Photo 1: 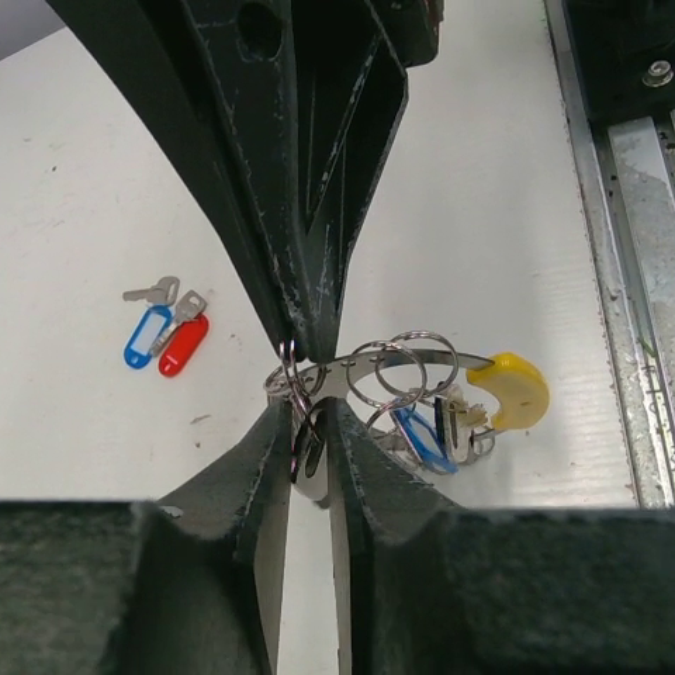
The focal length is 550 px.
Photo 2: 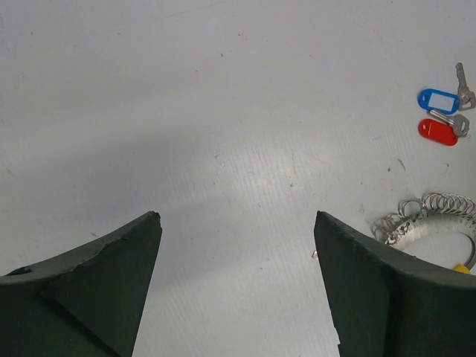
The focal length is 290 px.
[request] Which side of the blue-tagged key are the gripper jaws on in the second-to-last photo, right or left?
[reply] Right.
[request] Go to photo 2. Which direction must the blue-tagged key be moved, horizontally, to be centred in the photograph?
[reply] Left.
